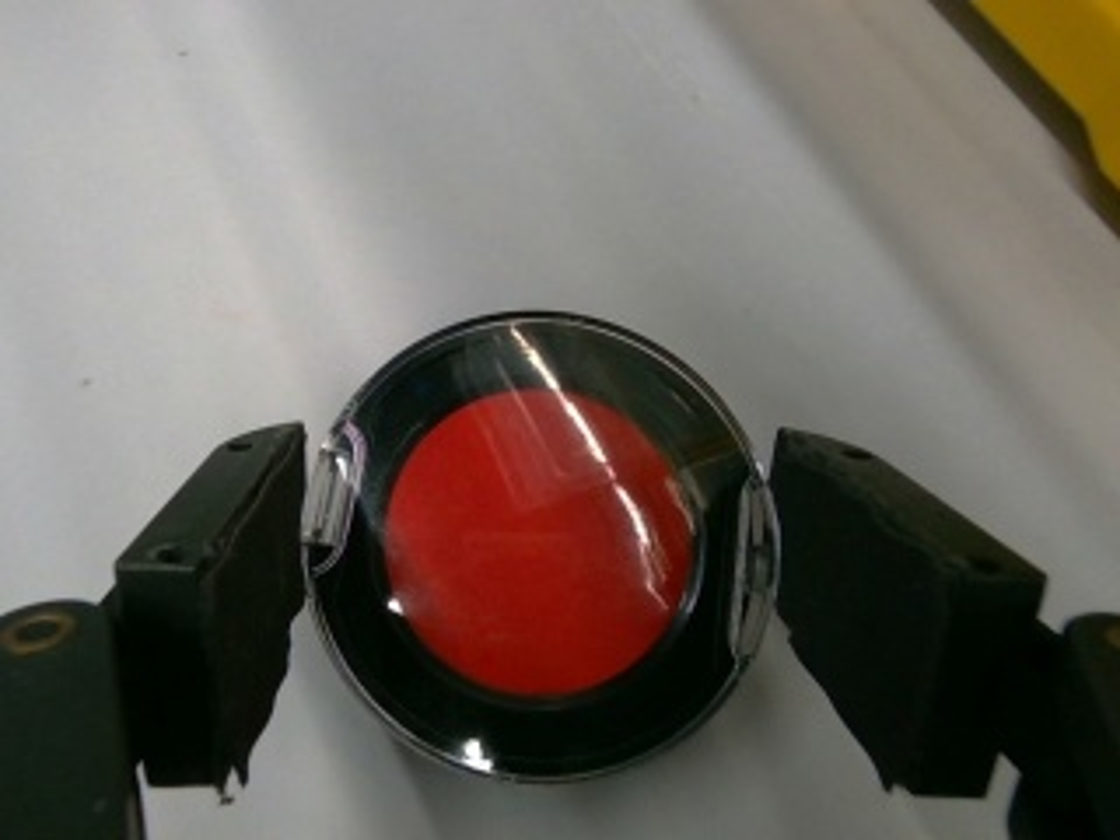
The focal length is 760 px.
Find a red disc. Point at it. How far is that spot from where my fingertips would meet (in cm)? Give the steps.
Where the fingertips would meet: pixel (520, 478), depth: about 11.2 cm
Red disc: pixel (537, 516), depth: about 8.9 cm
Ahead = object depth - fingertip depth = 8.9 - 11.2 = -2.3 cm
Right of the fingertips: about 0.0 cm
Down from the fingertips: about 0.3 cm
Total distance = sqrt(ahead^2 + right^2 + down^2) = sqrt((-2.3)^2 + 0.0^2 + 0.3^2) = 2.3 cm
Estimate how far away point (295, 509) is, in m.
0.091
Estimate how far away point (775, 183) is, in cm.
14.0
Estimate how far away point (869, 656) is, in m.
0.076
